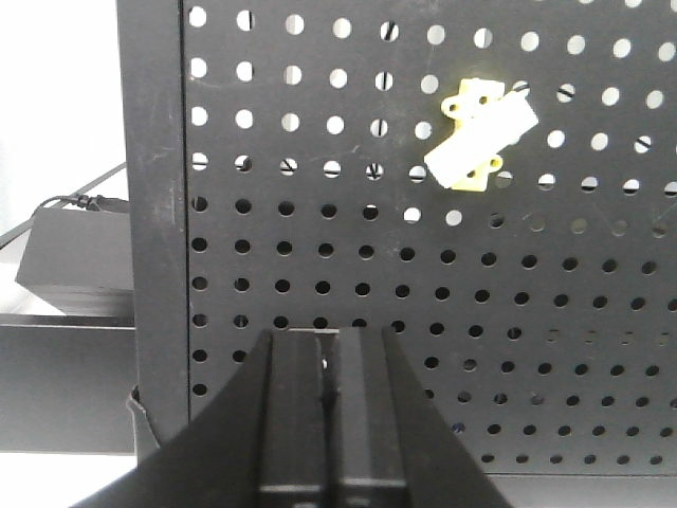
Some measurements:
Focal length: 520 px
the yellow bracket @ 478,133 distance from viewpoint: 17.3 cm
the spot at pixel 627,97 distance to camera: 17.8 cm
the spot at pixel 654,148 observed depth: 18.4 cm
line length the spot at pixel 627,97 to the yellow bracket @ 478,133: 5.3 cm
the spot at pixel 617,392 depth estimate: 21.5 cm
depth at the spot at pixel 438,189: 18.5 cm
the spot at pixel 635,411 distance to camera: 22.0 cm
